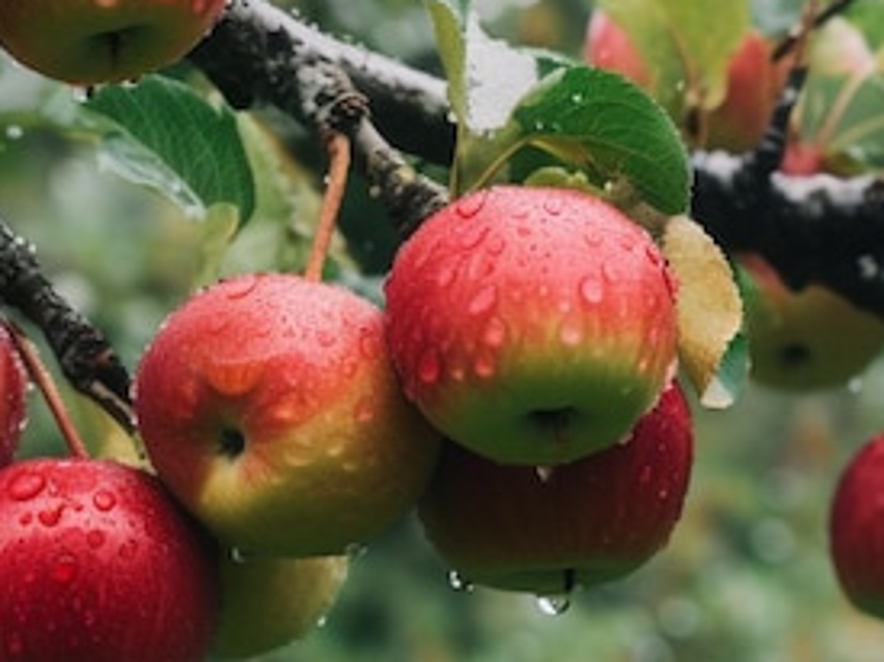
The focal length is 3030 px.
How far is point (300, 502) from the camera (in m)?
0.675
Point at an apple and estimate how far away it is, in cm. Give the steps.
Pixel: (281, 416)
Endpoints: (168, 316), (393, 518)
Span in pixels = √((393 − 168)² + (518 − 316)²) = 302 px
Physical span ≈ 6.8 cm
Distance from the camera = focal length × physical span / span in pixels = 3030 × 6.8 / 302 = 68.2 cm
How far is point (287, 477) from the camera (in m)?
0.672
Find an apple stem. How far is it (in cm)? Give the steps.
Pixel: (329, 204)
Endpoints: (313, 277), (342, 133)
Span in pixels = √((342 − 313)² + (277 − 133)²) = 147 px
Physical span ≈ 3.4 cm
Distance from the camera = focal length × physical span / span in pixels = 3030 × 3.4 / 147 = 70.1 cm
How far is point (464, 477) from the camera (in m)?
0.706
